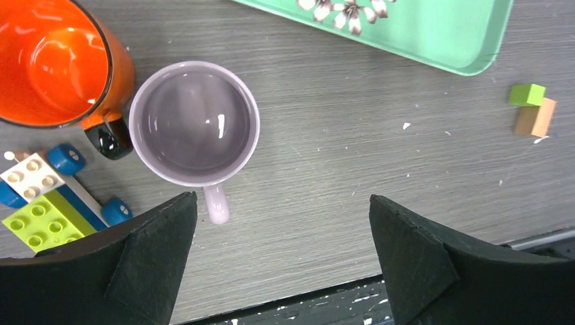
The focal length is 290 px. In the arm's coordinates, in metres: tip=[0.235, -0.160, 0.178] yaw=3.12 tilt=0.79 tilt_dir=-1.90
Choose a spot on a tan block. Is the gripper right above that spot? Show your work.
Tan block: at (533, 121)
Going straight down, the gripper lands at: (238, 161)
Gap right in the picture: about 0.384 m
Gap up in the picture: about 0.044 m
Picture right, in the arm's axes = (cos(yaw), sin(yaw)) = (cos(3.12), sin(3.12)) = (-1.000, 0.022)
Picture up, in the arm's axes = (-sin(yaw), cos(yaw)) = (-0.022, -1.000)
Move = gap right * picture right + gap up * picture up = 0.384 * (-1.000, 0.022) + 0.044 * (-0.022, -1.000) = (-0.385, -0.036) m
New position = tip + move = (0.235, -0.160) + (-0.385, -0.036) = (-0.150, -0.196) m
Distance to move = sqrt((-0.385)^2 + (-0.036)^2) = 0.387 m
Lined up (within 0.02 m)? 0.387 >= 0.02, so no
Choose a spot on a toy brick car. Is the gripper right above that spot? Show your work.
Toy brick car: at (60, 214)
Going straight down, the gripper lands at: (238, 161)
Gap right in the picture: about -0.138 m
Gap up in the picture: about -0.027 m
Picture right, in the arm's axes = (cos(yaw), sin(yaw)) = (cos(3.12), sin(3.12)) = (-1.000, 0.022)
Picture up, in the arm's axes = (-sin(yaw), cos(yaw)) = (-0.022, -1.000)
Move = gap right * picture right + gap up * picture up = -0.138 * (-1.000, 0.022) + (-0.027) * (-0.022, -1.000) = (0.139, 0.024) m
New position = tip + move = (0.235, -0.160) + (0.139, 0.024) = (0.374, -0.136) m
Distance to move = sqrt(0.139^2 + 0.024^2) = 0.141 m
Lined up (within 0.02 m)? 0.141 >= 0.02, so no
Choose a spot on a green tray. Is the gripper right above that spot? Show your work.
Green tray: at (444, 33)
Going straight down, the gripper lands at: (238, 161)
Gap right in the picture: about 0.243 m
Gap up in the picture: about 0.147 m
Picture right, in the arm's axes = (cos(yaw), sin(yaw)) = (cos(3.12), sin(3.12)) = (-1.000, 0.022)
Picture up, in the arm's axes = (-sin(yaw), cos(yaw)) = (-0.022, -1.000)
Move = gap right * picture right + gap up * picture up = 0.243 * (-1.000, 0.022) + 0.147 * (-0.022, -1.000) = (-0.246, -0.142) m
New position = tip + move = (0.235, -0.160) + (-0.246, -0.142) = (-0.011, -0.302) m
Distance to move = sqrt((-0.246)^2 + (-0.142)^2) = 0.284 m
Lined up (within 0.02 m)? 0.284 >= 0.02, so no
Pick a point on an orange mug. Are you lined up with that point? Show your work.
Orange mug: at (66, 66)
Going straight down, the gripper lands at: (238, 161)
Gap right in the picture: about -0.145 m
Gap up in the picture: about 0.088 m
Picture right, in the arm's axes = (cos(yaw), sin(yaw)) = (cos(3.12), sin(3.12)) = (-1.000, 0.022)
Picture up, in the arm's axes = (-sin(yaw), cos(yaw)) = (-0.022, -1.000)
Move = gap right * picture right + gap up * picture up = -0.145 * (-1.000, 0.022) + 0.088 * (-0.022, -1.000) = (0.143, -0.091) m
New position = tip + move = (0.235, -0.160) + (0.143, -0.091) = (0.378, -0.251) m
Distance to move = sqrt(0.143^2 + (-0.091)^2) = 0.169 m
Lined up (within 0.02 m)? 0.169 >= 0.02, so no
